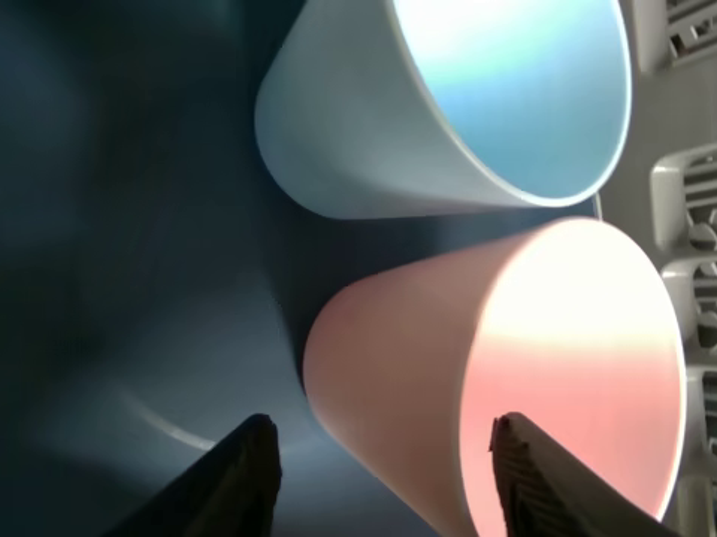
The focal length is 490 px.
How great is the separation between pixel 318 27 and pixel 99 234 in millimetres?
76

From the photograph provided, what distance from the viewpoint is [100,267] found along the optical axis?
12.7 centimetres

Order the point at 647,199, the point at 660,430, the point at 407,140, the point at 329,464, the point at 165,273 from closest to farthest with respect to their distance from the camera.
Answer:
the point at 407,140 < the point at 660,430 < the point at 165,273 < the point at 329,464 < the point at 647,199

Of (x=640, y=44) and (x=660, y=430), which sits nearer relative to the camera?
(x=660, y=430)

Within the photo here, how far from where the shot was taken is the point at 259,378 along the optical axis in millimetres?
148

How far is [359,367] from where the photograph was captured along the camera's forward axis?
11.3 centimetres

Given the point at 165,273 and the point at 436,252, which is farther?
the point at 436,252

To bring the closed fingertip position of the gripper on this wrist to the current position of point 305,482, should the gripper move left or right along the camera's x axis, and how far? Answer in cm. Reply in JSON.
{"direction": "left", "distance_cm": 2.0}

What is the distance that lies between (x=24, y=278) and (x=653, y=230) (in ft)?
0.669

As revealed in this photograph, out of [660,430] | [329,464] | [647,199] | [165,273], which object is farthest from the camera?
[647,199]

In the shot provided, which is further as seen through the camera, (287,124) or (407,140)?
(287,124)

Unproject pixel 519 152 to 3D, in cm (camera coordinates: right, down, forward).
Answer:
(4.2, -3.0, 12.6)

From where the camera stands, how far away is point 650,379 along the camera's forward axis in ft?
0.391

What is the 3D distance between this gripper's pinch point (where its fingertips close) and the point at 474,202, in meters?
0.054

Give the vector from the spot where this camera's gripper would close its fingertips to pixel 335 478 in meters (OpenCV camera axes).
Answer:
(-0.011, 0.034, 0.061)

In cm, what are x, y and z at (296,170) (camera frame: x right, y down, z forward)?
(-1.8, -2.8, 14.1)

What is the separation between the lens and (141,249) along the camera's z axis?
13.3 centimetres

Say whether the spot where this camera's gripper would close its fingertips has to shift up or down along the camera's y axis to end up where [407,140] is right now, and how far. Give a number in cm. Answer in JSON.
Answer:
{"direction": "up", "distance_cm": 5.9}

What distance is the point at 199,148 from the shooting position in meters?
0.143

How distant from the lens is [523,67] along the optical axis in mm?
131

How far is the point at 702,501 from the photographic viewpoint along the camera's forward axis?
170mm

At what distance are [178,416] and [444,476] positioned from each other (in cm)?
8.2

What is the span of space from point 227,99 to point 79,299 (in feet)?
0.230

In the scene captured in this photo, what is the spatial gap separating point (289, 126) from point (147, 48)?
45 millimetres

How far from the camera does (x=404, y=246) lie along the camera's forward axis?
0.179 m

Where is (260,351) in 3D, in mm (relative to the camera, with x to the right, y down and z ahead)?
(-29, 25, 149)

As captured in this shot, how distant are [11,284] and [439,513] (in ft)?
0.353
